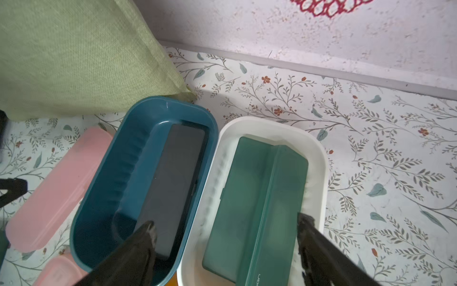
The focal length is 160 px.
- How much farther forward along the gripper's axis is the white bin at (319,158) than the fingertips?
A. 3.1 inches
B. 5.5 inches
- B.
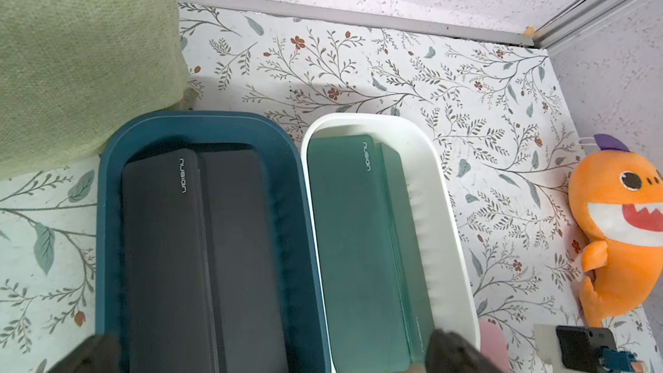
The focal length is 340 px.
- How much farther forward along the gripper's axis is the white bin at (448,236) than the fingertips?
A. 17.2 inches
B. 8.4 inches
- B.
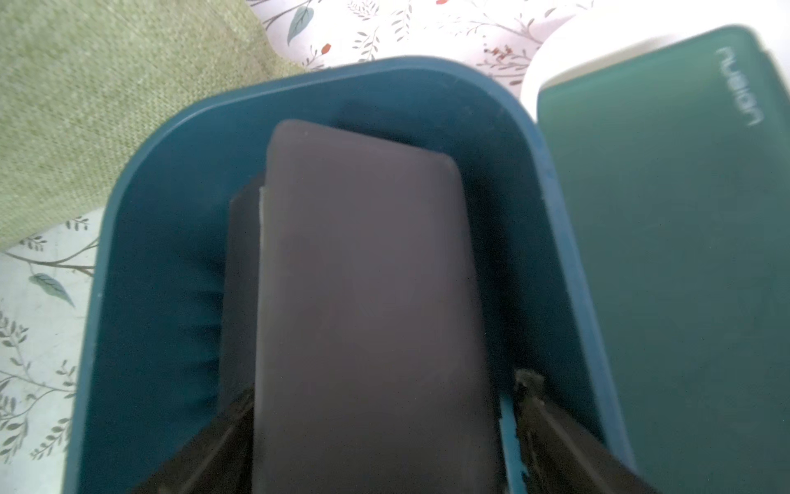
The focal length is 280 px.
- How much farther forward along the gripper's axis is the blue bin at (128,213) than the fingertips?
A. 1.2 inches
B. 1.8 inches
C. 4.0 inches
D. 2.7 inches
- B.
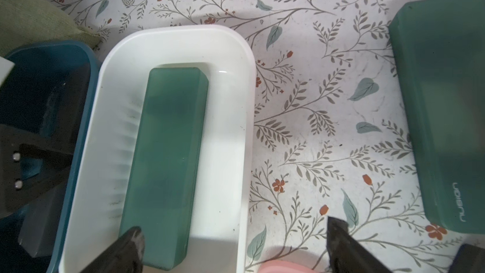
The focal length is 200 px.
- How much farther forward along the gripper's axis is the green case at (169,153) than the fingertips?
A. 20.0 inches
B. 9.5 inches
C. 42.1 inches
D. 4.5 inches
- D.
